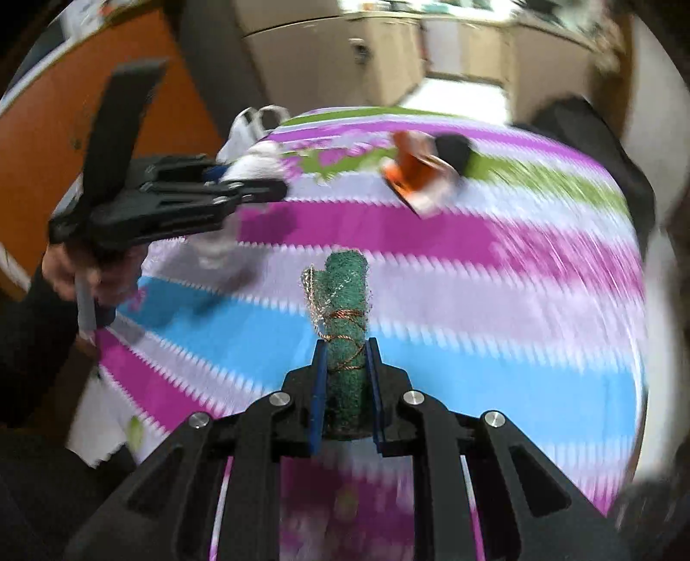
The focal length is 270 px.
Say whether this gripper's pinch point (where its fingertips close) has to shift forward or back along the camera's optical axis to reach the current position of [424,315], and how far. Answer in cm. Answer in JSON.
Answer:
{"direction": "forward", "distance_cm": 3.4}

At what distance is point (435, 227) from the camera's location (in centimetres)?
20.3

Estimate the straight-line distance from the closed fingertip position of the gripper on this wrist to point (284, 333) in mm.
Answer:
66

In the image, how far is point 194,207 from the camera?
0.12 m

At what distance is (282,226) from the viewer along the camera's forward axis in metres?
0.24

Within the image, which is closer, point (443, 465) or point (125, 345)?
point (443, 465)

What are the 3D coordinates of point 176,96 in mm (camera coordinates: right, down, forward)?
(-553, -606, 556)

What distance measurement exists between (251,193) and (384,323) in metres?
0.12

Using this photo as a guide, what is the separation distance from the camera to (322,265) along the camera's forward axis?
0.20 meters

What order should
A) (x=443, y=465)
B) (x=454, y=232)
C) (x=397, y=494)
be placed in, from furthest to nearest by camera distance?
(x=454, y=232), (x=397, y=494), (x=443, y=465)

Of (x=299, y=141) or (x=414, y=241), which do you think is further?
(x=299, y=141)

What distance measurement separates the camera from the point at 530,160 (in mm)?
234

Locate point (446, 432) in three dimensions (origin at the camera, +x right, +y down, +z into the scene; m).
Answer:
(0.028, 0.042, 0.062)

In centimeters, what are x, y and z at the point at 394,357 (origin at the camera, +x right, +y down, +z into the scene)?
(2.8, 4.3, 15.3)

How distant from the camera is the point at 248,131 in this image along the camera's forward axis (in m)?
0.55

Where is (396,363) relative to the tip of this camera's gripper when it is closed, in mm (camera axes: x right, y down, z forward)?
(28, 10, 21)

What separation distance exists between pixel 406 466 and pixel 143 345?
0.25 m

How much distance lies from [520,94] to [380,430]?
1614mm

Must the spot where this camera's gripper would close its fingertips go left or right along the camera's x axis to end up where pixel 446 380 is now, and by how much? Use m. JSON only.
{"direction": "right", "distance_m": 0.056}

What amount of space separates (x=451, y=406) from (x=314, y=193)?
232mm

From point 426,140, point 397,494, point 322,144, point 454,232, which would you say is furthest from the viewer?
point 322,144

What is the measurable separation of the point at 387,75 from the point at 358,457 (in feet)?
6.25

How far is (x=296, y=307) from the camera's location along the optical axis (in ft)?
0.62

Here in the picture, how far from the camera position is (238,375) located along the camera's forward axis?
166mm

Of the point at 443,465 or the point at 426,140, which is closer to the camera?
the point at 443,465

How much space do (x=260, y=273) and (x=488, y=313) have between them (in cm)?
17.7

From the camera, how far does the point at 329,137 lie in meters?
0.34
